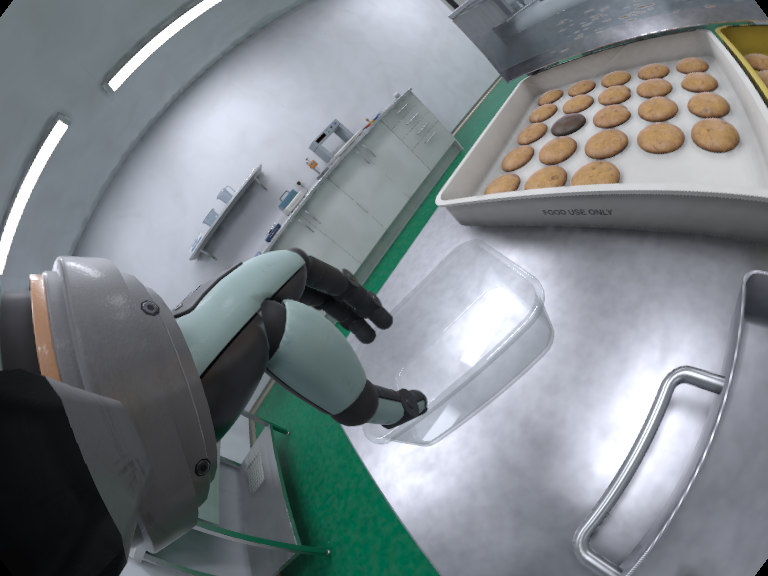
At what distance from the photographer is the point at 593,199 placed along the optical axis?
0.635 ft

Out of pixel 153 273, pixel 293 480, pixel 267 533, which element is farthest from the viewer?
pixel 153 273

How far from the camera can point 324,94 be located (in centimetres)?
261.3

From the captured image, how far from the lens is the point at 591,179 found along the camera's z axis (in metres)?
0.233

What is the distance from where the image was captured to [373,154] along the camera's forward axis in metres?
2.355

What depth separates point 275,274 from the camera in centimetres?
8.7

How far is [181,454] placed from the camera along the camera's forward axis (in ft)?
0.098

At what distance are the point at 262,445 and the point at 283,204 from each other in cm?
199.7

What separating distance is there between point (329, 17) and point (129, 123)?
2.674 meters

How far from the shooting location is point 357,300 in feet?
0.507

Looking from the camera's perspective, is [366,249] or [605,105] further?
[366,249]

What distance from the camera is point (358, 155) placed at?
2.342 metres

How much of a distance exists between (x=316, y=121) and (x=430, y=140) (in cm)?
124.4

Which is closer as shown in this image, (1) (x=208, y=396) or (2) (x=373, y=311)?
(1) (x=208, y=396)

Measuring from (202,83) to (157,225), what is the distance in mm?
1589

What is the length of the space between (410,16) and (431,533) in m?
4.969

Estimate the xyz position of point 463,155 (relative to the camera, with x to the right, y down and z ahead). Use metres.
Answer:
(0.850, -1.417, 2.720)

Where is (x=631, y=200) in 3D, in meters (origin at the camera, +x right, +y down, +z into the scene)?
(0.202, -0.071, 0.161)

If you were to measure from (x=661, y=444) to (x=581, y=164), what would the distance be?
12.57 inches

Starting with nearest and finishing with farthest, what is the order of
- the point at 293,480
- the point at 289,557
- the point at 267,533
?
the point at 289,557
the point at 267,533
the point at 293,480

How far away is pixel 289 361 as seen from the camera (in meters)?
0.073

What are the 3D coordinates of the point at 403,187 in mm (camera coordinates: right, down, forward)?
(186, -958, 2581)

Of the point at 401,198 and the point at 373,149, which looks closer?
the point at 373,149
